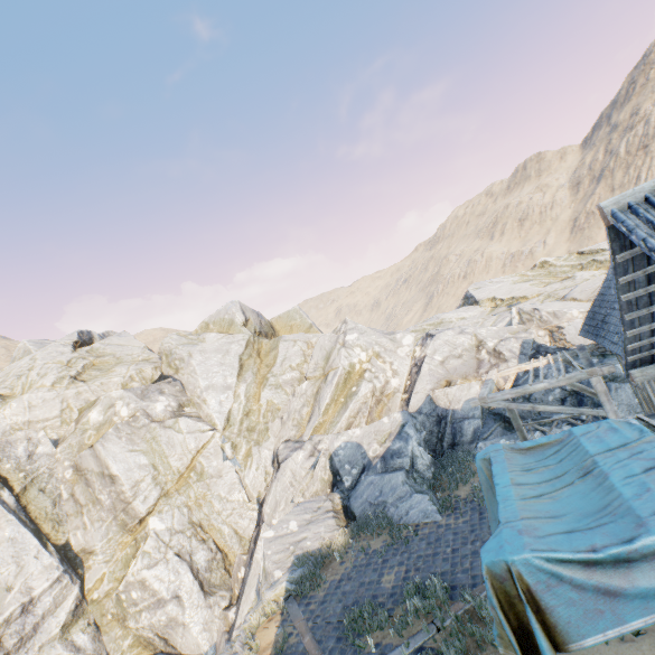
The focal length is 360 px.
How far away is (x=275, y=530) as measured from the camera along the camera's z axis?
13134 millimetres

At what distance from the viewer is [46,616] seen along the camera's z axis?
55.9ft

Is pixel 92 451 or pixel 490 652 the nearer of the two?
pixel 490 652

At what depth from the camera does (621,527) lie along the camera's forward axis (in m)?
3.97

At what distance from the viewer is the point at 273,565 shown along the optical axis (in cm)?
1158

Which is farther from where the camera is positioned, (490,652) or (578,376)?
(578,376)

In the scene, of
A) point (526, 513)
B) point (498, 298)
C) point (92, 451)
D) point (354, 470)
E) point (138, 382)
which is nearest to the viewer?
point (526, 513)

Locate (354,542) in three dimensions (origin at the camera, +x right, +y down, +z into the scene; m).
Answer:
(0.84, 6.86, 11.57)

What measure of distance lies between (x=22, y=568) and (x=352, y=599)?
18.5 metres

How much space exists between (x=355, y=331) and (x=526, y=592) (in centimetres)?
1800

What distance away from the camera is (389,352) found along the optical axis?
20087mm

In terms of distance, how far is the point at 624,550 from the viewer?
3.73 m

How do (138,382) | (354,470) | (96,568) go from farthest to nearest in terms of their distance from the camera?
(138,382), (96,568), (354,470)

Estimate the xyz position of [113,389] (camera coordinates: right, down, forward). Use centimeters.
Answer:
(-1461, 422, 2421)

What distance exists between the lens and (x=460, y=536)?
9989 millimetres

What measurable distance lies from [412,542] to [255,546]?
9265 mm

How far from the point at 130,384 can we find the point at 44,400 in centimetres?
484

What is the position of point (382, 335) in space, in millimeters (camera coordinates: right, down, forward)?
(3219, 475, 21240)

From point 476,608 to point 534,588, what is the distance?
174 inches

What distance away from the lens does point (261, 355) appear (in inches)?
1027

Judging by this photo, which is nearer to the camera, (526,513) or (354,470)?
(526,513)

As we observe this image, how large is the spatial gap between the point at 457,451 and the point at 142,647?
17.7m

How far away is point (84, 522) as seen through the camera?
64.4ft
